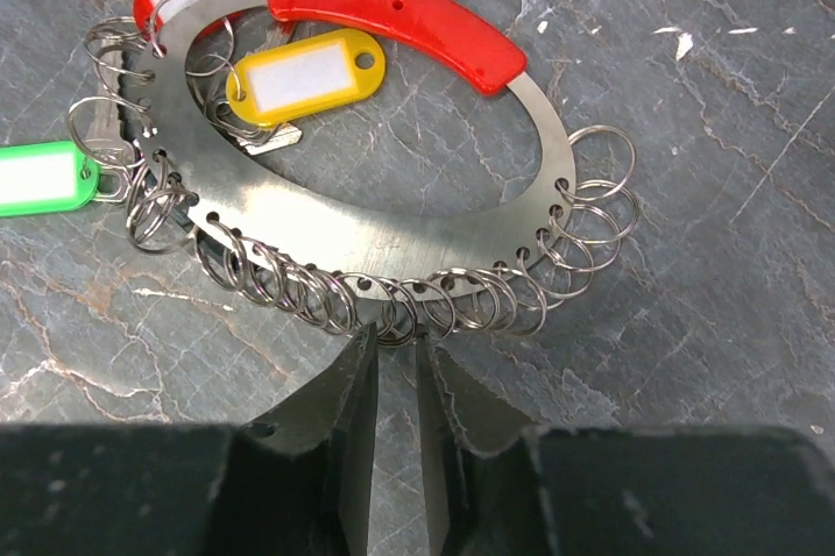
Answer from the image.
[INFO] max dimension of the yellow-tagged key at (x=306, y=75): 4.9 cm
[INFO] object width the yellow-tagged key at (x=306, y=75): 2.2 cm
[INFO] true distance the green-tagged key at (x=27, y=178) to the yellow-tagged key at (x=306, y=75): 9.5 cm
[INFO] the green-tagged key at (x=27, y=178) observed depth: 15.7 cm
